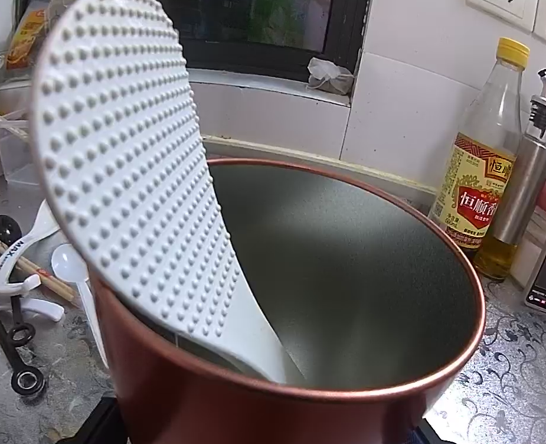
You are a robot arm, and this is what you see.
Point x=404, y=135 has a depth from the camera of 40.0 cm.
The nearer to the camera, of point x=26, y=30 and point x=493, y=339, is point x=493, y=339.
Of point x=324, y=260 and point x=362, y=69, the one nearer the lens is point x=324, y=260.
In the real scene, point x=136, y=384 and point x=493, y=339 are separated by 30.9 cm, point to point.
Going straight from point x=324, y=260 to point x=404, y=135 covers 32.6 cm.
From the lens, point x=154, y=405 is about 5.9 cm away.
